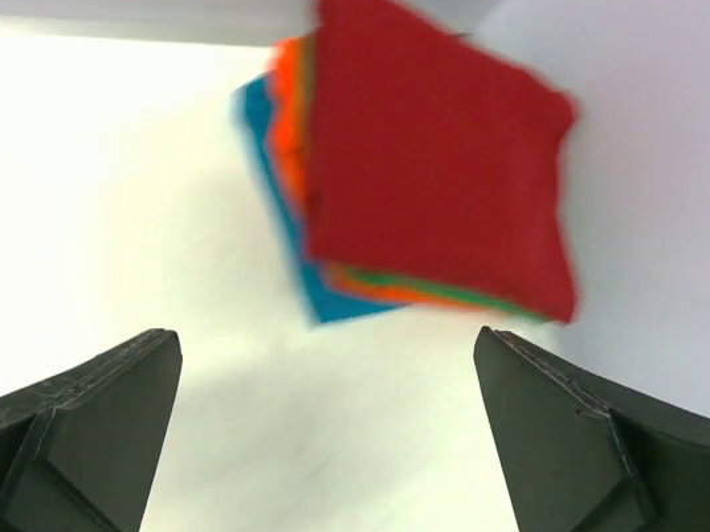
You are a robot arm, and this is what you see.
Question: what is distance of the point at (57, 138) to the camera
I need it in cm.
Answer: 34.5 centimeters

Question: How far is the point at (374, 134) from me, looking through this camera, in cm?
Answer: 34.7 centimeters

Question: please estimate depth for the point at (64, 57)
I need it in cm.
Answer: 36.1 centimeters

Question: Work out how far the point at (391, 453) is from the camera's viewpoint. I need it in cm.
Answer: 38.8 centimeters

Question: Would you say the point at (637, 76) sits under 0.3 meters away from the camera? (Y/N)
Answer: N

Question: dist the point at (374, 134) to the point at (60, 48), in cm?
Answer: 23.6 centimeters

